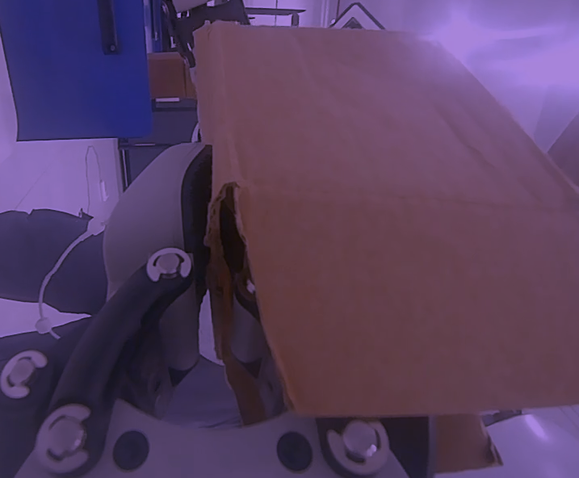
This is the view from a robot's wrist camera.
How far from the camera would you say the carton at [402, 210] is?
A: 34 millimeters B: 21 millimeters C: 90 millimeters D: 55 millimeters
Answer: C
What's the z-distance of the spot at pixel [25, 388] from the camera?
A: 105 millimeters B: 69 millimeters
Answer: B
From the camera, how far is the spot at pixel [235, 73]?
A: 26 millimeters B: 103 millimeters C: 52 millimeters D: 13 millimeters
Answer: B
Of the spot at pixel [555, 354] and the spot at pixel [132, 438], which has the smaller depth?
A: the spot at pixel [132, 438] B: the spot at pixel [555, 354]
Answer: A
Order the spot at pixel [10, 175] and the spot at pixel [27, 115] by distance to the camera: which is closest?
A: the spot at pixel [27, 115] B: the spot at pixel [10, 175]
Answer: A
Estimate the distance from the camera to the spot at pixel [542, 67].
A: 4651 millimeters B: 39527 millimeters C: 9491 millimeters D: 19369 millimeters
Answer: A
